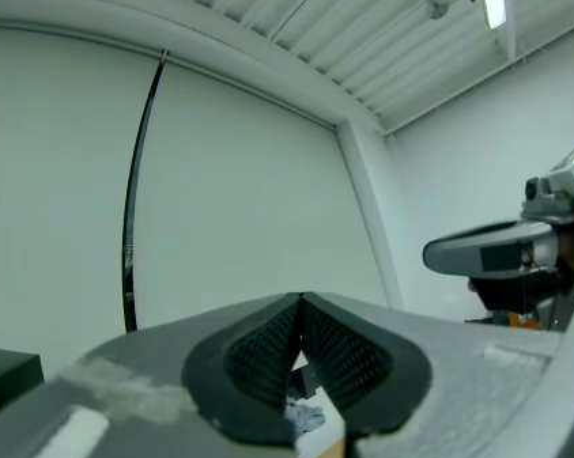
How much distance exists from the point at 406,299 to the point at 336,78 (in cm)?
221.5

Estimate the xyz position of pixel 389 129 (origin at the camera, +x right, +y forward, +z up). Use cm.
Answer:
(133.2, 223.7, 124.1)

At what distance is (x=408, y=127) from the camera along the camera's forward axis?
2.222 metres

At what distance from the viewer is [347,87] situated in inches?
71.74

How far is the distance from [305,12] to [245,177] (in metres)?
1.418

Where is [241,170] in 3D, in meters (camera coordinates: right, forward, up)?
(-0.266, 1.130, 0.332)

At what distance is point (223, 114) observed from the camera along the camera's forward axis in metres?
1.122

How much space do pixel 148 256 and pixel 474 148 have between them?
9.816 feet

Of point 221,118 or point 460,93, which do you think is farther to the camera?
point 460,93

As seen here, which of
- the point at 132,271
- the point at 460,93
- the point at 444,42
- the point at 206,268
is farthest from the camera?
the point at 460,93

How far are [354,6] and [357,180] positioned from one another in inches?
60.30

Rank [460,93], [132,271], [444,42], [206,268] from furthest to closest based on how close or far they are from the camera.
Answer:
[460,93] > [444,42] > [206,268] > [132,271]

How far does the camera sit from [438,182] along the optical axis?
78.96 inches

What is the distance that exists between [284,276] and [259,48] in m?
1.608

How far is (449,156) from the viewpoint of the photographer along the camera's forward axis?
189.1cm

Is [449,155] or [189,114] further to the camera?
[449,155]

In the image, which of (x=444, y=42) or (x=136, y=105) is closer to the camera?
(x=136, y=105)

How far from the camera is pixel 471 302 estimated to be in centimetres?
168.8

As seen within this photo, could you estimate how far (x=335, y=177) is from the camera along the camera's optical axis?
1678 mm

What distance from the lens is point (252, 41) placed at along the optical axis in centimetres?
110.2

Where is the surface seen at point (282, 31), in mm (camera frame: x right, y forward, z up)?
(-56, 1197, 1596)

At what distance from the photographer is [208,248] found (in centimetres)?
94.2

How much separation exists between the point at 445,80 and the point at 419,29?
88.7cm
